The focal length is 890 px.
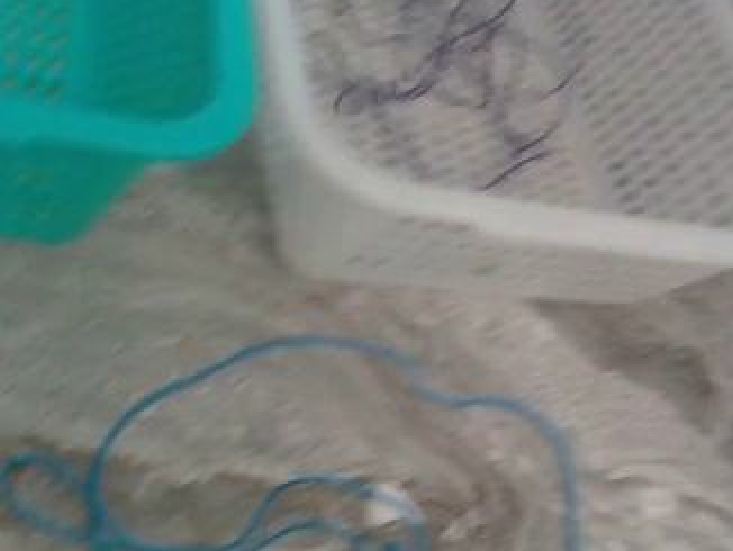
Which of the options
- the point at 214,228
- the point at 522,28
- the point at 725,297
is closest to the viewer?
the point at 214,228

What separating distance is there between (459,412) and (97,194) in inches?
6.71

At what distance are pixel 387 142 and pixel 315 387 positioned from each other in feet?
0.455

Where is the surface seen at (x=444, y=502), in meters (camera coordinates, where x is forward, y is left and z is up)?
(0.341, -0.030, -0.089)

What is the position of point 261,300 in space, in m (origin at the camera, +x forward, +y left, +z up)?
(0.359, 0.042, -0.010)

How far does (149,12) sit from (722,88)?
273mm

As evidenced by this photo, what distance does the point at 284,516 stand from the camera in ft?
1.023

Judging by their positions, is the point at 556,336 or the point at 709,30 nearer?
the point at 556,336

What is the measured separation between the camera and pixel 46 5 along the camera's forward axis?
1.294 ft

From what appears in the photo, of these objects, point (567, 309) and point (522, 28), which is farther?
point (522, 28)

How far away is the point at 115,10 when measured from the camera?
383 millimetres

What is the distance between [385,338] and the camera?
0.374m

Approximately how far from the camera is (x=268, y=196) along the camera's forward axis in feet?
1.278

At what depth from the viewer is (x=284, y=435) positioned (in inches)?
12.97

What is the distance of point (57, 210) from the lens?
29.9 centimetres

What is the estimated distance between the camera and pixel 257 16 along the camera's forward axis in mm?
290

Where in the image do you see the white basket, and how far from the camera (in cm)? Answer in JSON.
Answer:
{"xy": [576, 226], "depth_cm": 29.6}

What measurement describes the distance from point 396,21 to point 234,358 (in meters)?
0.234
